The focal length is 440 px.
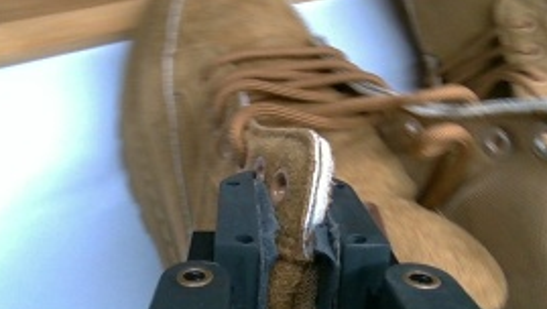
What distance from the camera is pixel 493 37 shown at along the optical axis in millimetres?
269

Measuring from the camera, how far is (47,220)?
21.0cm

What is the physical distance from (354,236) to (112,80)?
213mm

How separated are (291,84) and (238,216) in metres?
0.105

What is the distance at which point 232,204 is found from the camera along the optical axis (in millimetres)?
95

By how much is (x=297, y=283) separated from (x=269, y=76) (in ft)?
0.369

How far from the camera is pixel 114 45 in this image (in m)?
0.267

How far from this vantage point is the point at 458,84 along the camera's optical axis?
11.47 inches

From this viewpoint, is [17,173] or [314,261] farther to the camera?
[17,173]

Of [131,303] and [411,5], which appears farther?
[411,5]

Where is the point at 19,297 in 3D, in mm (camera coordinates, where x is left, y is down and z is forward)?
(117, 66, 191)

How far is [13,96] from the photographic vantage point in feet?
0.763

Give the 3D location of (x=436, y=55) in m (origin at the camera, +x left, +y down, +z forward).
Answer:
(-0.110, -0.066, 0.313)

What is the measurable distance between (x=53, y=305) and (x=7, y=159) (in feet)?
0.260

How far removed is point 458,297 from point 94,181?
20.0cm

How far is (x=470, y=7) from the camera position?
0.931ft

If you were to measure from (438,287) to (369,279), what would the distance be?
0.013 m

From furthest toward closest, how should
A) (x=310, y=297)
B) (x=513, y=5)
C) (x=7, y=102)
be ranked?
(x=513, y=5) → (x=7, y=102) → (x=310, y=297)

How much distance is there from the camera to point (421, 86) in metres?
0.335

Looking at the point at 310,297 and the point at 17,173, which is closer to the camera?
the point at 310,297

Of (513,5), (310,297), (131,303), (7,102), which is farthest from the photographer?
(513,5)

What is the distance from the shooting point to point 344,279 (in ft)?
0.262

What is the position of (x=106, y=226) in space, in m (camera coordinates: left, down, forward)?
(0.085, 0.037, 0.218)
